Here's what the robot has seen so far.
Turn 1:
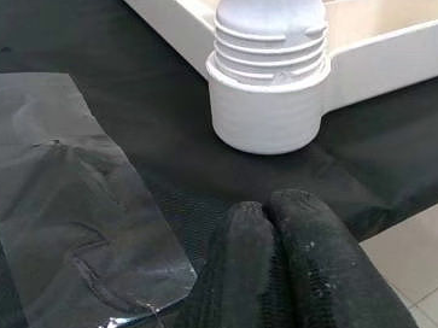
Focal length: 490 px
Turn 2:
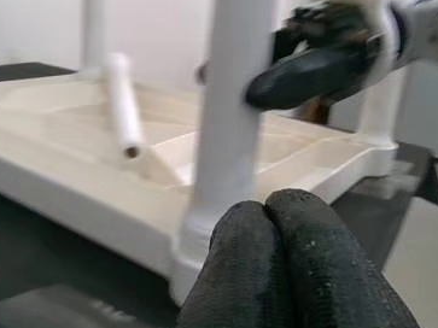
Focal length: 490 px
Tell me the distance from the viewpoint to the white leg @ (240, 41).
about 10.4 inches
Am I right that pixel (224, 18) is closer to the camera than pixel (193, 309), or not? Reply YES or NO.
NO
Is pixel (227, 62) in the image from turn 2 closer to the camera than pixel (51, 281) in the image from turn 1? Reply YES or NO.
NO
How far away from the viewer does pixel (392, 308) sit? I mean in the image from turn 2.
about 2.5 inches
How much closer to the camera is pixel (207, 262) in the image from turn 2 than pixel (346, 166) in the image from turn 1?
4.7 inches
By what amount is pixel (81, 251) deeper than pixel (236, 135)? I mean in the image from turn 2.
about 2.5 inches
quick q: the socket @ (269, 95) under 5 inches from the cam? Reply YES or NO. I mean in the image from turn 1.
NO
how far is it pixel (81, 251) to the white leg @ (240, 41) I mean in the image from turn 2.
about 7.2 inches
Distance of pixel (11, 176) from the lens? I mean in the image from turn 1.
about 7.5 inches
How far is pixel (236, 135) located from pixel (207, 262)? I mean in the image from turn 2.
about 8.1 inches
